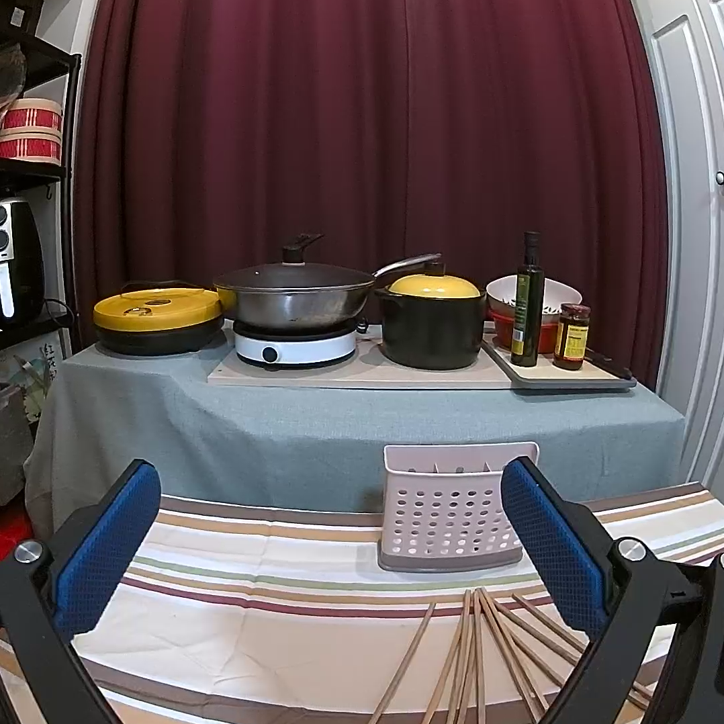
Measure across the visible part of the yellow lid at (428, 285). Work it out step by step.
True size ≈ 17.2 cm
Endpoints: (392, 282), (477, 289)
Size in the image = √((477 − 392)² + (289 − 282)²) = 85 px
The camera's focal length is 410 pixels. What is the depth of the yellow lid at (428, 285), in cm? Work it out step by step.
Depth = focal length × true size ÷ size in the image = 410 × 17.2 ÷ 85 = 83.0 cm
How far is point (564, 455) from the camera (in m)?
0.629
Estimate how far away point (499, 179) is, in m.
1.025
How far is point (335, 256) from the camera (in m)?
1.147
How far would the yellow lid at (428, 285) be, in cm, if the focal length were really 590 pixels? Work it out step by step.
Depth = focal length × true size ÷ size in the image = 590 × 17.2 ÷ 85 = 119.4 cm
